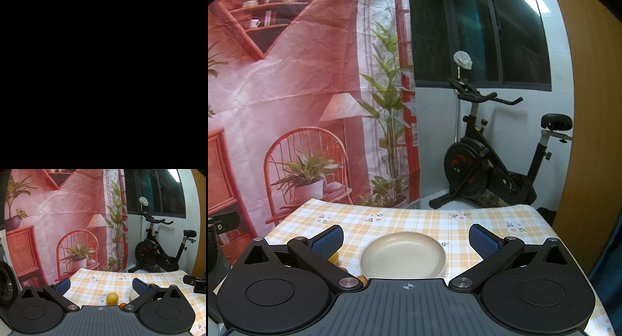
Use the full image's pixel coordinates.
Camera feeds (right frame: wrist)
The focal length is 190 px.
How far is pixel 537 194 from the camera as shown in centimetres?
124.2

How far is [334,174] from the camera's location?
0.875m

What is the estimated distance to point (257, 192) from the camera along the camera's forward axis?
0.622 m

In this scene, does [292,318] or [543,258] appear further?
[543,258]

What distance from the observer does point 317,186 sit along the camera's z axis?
824 millimetres

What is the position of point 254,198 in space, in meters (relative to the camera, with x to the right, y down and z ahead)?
(-0.628, 0.072, 0.612)

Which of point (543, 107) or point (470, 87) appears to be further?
point (470, 87)

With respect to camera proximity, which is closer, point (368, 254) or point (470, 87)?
point (368, 254)

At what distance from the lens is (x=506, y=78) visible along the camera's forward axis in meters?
1.325

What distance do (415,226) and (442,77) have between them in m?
1.684

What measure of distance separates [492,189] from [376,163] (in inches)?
35.25

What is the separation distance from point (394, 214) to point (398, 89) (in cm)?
72.9

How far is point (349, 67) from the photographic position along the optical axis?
773 millimetres

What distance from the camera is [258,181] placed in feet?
2.028

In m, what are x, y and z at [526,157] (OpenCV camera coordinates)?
(0.922, -0.183, 1.268)

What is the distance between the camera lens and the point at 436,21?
147.5 cm

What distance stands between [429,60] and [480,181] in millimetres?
1258
